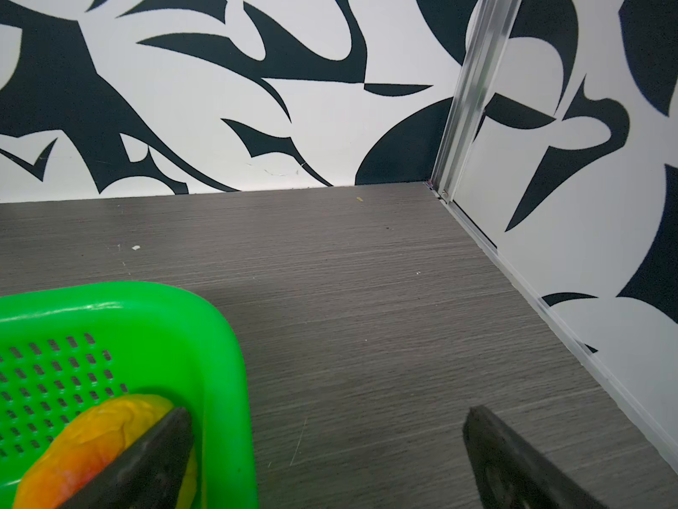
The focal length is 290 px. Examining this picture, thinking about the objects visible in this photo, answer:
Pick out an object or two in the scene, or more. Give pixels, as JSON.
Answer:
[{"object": "yellow-orange round fruit", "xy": [87, 444]}]

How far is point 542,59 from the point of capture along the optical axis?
1.089 feet

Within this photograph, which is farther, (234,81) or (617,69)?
(234,81)

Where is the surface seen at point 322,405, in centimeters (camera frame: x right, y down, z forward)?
(-1.2, 10.1, 20.2)

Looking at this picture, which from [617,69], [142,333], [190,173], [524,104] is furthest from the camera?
[190,173]

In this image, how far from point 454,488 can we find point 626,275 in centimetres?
24.8

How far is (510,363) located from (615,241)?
0.16 m

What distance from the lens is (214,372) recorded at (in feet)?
0.36

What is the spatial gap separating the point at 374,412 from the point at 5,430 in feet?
0.69

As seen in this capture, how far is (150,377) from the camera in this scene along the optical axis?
14.4cm

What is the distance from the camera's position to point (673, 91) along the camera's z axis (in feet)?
0.76

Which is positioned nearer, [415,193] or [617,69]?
[617,69]

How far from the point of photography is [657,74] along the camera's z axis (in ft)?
0.78

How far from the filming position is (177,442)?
0.274ft

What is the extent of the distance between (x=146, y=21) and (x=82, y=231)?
244 millimetres

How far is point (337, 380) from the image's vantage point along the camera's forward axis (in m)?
0.22

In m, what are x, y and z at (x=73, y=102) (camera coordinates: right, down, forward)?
(-0.339, -0.180, 0.358)

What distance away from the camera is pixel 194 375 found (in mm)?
120
